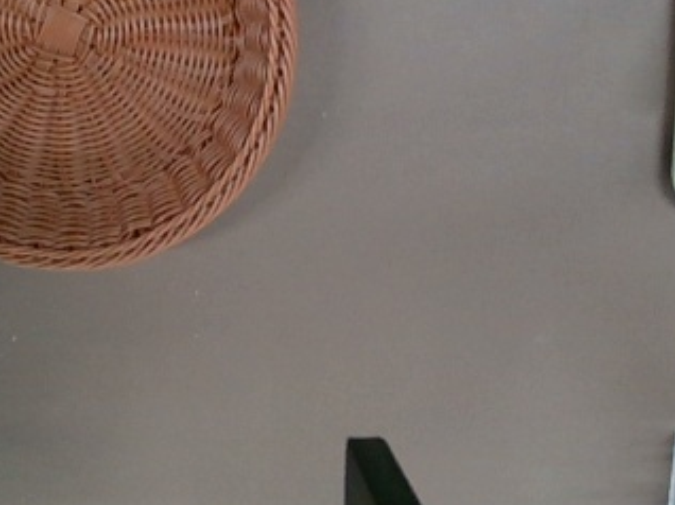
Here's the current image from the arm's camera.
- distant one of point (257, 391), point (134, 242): point (257, 391)
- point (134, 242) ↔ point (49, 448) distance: 0.22 m
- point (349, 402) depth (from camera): 0.64 m
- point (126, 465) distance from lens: 0.64 m
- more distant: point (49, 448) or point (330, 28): point (49, 448)
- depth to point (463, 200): 0.58 m
